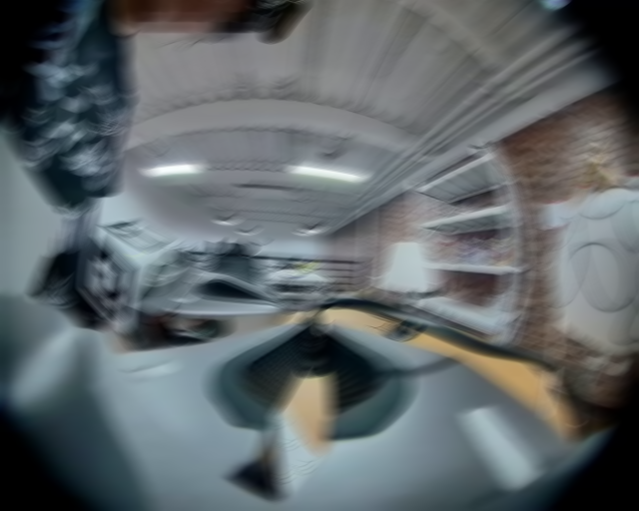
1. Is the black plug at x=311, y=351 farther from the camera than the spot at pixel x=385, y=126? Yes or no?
no
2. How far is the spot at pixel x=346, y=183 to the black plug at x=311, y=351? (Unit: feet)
10.9 feet
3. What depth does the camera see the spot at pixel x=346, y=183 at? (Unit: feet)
9.8 feet
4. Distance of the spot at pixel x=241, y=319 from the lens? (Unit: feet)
0.4 feet
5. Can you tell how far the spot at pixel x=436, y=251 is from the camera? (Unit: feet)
5.4 feet
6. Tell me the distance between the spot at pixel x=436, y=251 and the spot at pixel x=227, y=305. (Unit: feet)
7.3 feet
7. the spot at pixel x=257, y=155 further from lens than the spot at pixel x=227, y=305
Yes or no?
yes
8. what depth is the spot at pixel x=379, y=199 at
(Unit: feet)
9.9 feet
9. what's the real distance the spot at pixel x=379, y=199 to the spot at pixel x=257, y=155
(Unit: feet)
8.5 feet
